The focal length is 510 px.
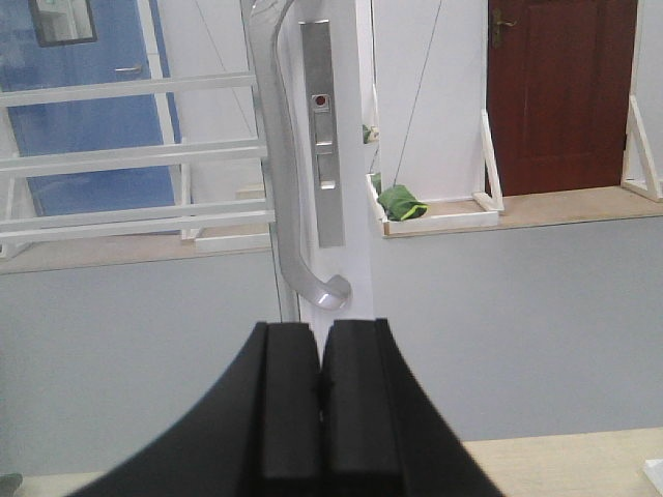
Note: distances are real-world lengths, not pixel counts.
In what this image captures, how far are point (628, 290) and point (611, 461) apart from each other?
1.011 m

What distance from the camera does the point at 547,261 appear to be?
2.302 meters

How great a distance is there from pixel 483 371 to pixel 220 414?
65.97 inches

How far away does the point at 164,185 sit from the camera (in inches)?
21.21

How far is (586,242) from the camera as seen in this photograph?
96.02 inches

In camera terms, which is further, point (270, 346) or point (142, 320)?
point (142, 320)

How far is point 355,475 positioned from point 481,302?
81.34 inches

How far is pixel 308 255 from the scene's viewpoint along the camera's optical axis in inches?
19.87

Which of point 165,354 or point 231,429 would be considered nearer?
point 231,429

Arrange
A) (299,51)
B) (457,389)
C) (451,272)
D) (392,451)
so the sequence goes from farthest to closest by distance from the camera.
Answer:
(451,272) → (457,389) → (299,51) → (392,451)

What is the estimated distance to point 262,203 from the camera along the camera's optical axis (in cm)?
52.5

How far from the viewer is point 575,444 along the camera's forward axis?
1260 mm

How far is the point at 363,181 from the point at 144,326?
1.725m

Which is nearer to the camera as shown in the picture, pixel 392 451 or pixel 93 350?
pixel 392 451

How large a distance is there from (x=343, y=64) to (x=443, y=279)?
191.0 cm

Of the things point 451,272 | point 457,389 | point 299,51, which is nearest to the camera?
point 299,51

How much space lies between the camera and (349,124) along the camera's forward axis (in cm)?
47.7

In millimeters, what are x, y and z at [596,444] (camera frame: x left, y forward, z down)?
(-667, 1254, 526)

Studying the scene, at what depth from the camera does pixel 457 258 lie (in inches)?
95.57

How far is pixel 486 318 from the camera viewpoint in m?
1.920

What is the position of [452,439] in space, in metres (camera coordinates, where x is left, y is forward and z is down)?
(-0.021, 0.082, 0.033)

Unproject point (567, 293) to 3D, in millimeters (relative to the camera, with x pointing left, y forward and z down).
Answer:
(-968, 2028, 262)

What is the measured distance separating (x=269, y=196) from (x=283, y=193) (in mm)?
55
